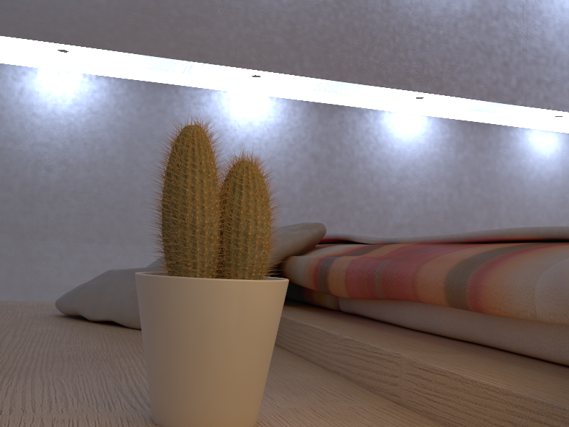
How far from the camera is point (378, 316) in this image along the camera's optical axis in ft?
3.41

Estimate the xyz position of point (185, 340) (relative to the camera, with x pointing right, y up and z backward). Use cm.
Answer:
(-8, -11, -54)

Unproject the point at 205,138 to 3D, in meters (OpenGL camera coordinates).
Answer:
(-0.07, 0.07, -0.58)

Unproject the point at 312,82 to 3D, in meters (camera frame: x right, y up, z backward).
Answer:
(0.15, 0.69, -3.34)

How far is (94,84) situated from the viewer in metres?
3.12

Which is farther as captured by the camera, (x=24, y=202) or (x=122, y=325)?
(x=24, y=202)

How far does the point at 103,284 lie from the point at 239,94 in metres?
2.17

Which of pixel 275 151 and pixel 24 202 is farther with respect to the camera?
pixel 275 151

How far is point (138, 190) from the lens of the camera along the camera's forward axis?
10.4 feet

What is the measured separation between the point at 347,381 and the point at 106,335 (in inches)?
20.0

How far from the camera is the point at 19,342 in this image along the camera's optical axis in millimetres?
1001

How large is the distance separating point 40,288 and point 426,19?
244cm

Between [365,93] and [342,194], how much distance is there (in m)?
0.57

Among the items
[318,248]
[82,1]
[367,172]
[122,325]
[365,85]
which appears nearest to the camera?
[122,325]

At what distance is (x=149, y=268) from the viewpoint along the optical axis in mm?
1294

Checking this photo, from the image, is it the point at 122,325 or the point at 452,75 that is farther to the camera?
the point at 452,75

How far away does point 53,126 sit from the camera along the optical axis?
3051 millimetres

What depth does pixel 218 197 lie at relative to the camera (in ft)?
1.95

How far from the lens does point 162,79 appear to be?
10.6 ft

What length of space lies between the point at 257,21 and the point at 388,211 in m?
1.26

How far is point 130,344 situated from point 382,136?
9.10ft

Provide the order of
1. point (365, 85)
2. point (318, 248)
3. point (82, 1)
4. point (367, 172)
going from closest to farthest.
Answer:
point (318, 248) < point (82, 1) < point (365, 85) < point (367, 172)

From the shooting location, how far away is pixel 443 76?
3.50 meters
